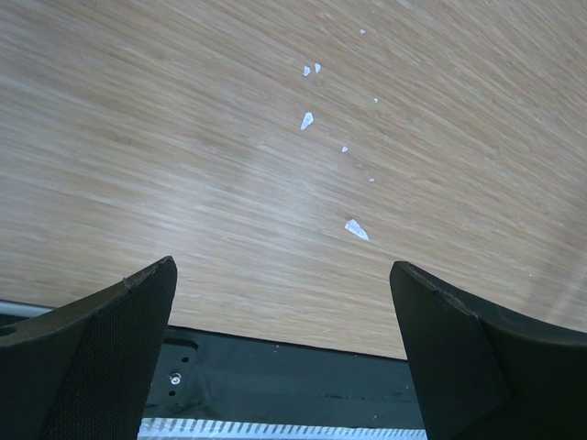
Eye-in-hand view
Question: Camera-to-spot at <519, 47> range, in millimeters?
Answer: about 372mm

Question: i need the depth for the spot at <352, 28>
Answer in millimeters.
Answer: about 307mm

Question: Between the spot at <352, 28> and the spot at <358, 237>, how far is it, in millimeters?
Answer: about 197mm

Question: Which one is deeper in the image, the spot at <51, 212> or the spot at <358, 237>?
Answer: the spot at <358, 237>

Question: how far apart the spot at <10, 215> and the spot at <514, 19>
Answer in millimeters.
Answer: about 487mm

Question: Depth reading at the spot at <514, 19>, in millimeters?
Answer: about 359mm

